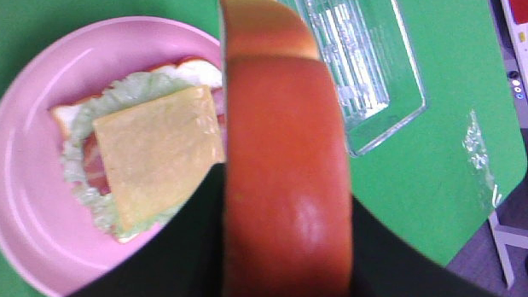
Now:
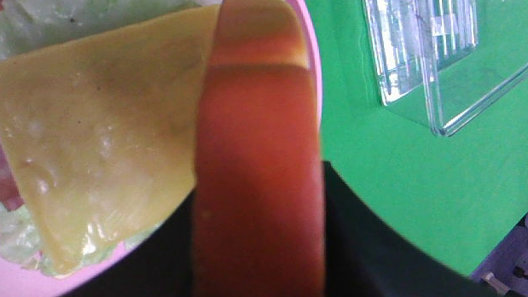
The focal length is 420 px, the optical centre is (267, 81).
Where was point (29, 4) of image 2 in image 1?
[115, 92]
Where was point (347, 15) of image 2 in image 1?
hidden
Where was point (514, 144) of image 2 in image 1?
[443, 176]
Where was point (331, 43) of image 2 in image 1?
hidden
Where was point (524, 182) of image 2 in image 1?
[461, 208]
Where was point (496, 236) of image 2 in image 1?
[445, 254]
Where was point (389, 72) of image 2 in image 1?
hidden
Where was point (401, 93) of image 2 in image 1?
hidden
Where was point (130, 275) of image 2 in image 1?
on the gripper
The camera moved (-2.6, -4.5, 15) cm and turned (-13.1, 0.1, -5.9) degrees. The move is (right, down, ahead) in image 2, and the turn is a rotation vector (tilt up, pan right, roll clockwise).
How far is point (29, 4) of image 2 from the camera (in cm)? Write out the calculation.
Same point in image 1: (115, 92)
Lens distortion: small
With the camera's turn undone = (115, 92) rotated by (13.1, -0.1, 5.9) degrees = (115, -21)
Shift in x = 115 - 29 = 86 px
Pixels from centre = 115 - 267 = -152 px
Depth = (focal length * move right - pixels from centre * move ahead) / shift = (420 * (-2.6) - (-152) * 15) / 86 = (-1092 - (-2280)) / 86 = 1188 / 86 = 13.8 cm
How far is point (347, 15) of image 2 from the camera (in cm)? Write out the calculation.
Same point in image 1: hidden, so can't triangulate
Estimated depth ~ 26.3 cm
